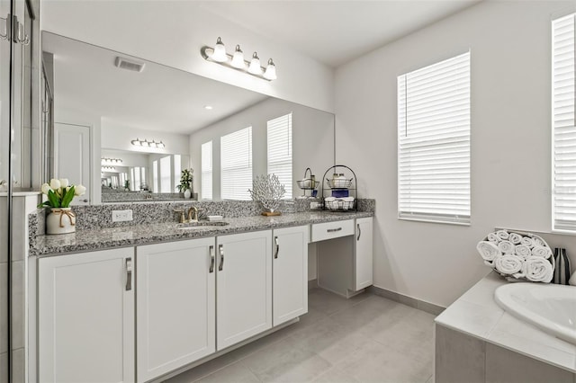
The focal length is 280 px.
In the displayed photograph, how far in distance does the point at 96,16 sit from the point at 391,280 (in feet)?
10.3

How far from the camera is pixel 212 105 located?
234 centimetres

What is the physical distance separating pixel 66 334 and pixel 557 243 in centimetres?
284

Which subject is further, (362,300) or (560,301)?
(362,300)

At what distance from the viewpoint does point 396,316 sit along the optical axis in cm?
240

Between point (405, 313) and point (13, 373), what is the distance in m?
2.56

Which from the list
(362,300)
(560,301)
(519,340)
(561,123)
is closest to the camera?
(519,340)

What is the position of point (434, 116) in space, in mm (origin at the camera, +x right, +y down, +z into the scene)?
(1291, -663, 2436)

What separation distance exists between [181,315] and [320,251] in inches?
74.0

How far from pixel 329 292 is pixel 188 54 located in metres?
2.62

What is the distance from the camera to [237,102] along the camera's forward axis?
245 centimetres

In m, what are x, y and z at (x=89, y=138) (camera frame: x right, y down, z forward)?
(-1.27, -0.34, 1.77)

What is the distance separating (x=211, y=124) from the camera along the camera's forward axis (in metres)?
2.36

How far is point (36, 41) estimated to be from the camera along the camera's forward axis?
1.52m

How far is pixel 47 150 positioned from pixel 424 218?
111 inches

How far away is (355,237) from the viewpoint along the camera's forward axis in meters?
2.72

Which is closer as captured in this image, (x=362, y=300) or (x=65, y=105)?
(x=65, y=105)

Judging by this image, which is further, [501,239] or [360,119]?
[360,119]

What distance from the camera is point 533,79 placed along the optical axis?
6.24ft

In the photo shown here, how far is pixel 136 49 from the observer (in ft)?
6.15

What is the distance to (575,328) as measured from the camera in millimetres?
1443

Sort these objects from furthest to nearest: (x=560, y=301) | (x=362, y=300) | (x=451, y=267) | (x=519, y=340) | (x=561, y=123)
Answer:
(x=362, y=300) → (x=451, y=267) → (x=561, y=123) → (x=560, y=301) → (x=519, y=340)

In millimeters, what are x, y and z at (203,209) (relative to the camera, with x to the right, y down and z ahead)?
(-682, 142, 2236)
